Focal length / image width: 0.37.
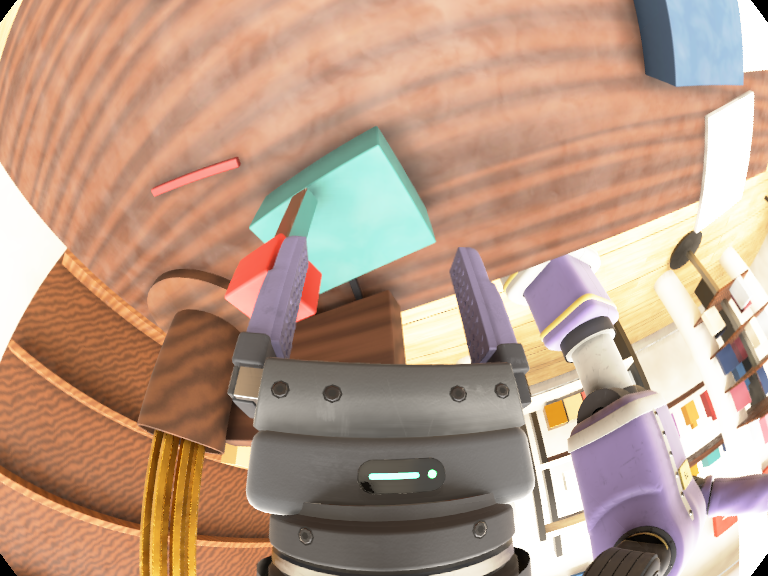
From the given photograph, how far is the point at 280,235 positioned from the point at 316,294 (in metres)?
0.04

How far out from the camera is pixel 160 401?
26.3 cm

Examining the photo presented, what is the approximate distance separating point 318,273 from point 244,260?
0.04m

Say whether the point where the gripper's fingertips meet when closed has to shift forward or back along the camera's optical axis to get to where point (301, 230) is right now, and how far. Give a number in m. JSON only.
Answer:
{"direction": "forward", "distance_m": 0.043}

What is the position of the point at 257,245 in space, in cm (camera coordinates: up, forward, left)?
(5.3, 32.4, 15.8)

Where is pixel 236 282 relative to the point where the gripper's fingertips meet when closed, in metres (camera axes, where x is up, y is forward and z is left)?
(-0.013, -0.001, 0.073)

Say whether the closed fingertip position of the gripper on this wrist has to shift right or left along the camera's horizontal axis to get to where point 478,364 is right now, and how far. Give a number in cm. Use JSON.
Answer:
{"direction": "right", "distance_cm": 2.7}

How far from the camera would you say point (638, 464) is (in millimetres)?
210

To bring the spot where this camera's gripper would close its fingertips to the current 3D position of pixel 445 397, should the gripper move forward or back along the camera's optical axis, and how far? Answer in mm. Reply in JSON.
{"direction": "back", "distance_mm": 64}

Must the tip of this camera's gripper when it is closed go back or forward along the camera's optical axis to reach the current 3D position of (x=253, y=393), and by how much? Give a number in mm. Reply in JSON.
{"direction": "back", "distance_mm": 61}

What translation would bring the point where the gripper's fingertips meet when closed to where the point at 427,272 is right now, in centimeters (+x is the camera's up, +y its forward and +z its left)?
(0.5, 24.4, -5.9)

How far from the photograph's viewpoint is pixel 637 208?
0.29 metres

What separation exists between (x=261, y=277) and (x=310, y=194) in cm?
10.6

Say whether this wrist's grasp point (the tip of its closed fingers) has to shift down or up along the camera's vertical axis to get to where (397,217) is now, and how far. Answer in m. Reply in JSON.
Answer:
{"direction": "up", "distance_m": 0.045}

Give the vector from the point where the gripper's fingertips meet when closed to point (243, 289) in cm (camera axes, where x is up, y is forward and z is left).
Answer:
(-1.6, -0.6, 6.6)

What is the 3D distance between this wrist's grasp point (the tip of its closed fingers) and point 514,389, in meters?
0.08

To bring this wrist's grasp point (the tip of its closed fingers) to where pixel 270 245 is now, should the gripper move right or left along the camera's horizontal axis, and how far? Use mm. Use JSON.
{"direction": "left", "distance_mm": 56}

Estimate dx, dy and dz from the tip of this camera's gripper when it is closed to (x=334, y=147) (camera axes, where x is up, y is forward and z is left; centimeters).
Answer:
(11.8, 11.3, 4.6)

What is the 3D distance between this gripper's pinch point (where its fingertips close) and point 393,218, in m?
0.12

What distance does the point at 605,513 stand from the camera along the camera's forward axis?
0.22m
